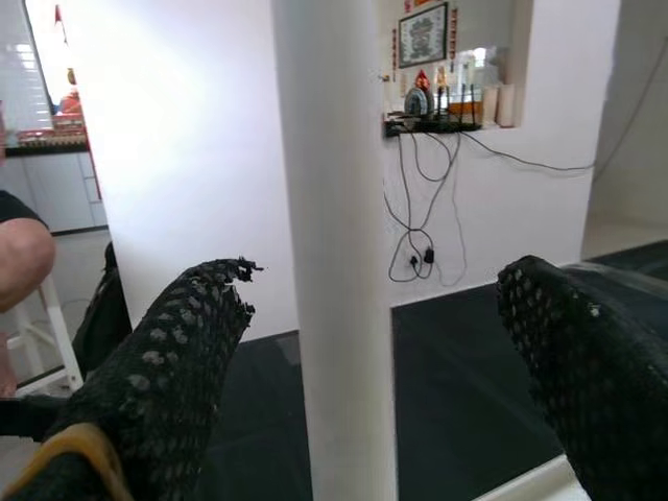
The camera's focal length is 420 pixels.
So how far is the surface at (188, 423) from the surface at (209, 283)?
Around 2.7 centimetres.
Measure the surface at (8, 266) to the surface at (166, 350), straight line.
It's about 97.1 centimetres.
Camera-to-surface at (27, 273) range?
Its depth is about 83.7 centimetres.
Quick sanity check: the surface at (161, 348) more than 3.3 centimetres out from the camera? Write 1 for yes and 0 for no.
1
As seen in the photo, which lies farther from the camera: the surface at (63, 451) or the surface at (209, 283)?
the surface at (209, 283)
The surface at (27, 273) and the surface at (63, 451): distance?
About 97.9 centimetres, straight-line.
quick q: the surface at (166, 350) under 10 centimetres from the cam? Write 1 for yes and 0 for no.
1
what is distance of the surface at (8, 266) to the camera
Its depth is about 81.8 centimetres.
